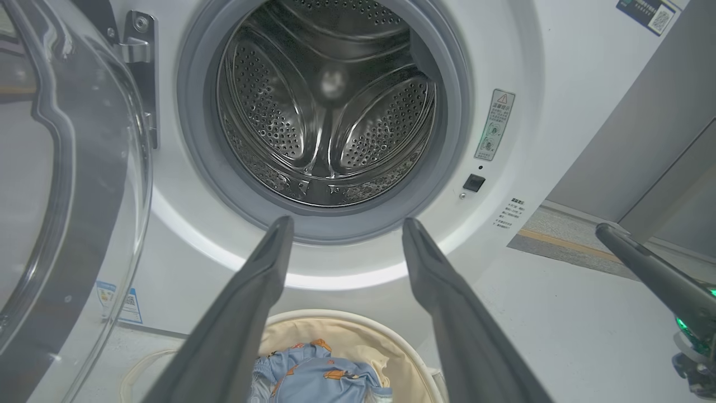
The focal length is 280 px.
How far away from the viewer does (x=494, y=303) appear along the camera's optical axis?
873mm

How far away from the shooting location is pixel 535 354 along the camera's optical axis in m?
0.756

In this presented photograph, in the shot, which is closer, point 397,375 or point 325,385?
point 325,385

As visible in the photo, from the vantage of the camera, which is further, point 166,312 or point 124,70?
point 166,312

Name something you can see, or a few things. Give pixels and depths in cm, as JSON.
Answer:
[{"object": "drum", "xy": [330, 106], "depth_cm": 63.0}]

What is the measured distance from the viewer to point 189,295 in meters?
0.444

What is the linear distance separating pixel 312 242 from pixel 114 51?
309 mm

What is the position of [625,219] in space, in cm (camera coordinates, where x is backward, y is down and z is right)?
(-158.2, 14.3, 161.7)

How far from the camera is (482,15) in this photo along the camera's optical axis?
25.0 centimetres

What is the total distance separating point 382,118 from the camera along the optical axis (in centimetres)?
65.3

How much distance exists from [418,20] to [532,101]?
5.89 inches

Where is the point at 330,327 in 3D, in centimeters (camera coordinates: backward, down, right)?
(-46.9, 22.6, -4.3)

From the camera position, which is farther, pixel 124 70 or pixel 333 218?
pixel 333 218

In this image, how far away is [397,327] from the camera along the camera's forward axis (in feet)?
1.740

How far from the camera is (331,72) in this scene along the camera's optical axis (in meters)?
0.585

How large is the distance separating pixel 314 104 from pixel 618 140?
154.5 centimetres

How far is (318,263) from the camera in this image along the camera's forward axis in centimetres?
44.1

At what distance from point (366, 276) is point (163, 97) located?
1.183 feet
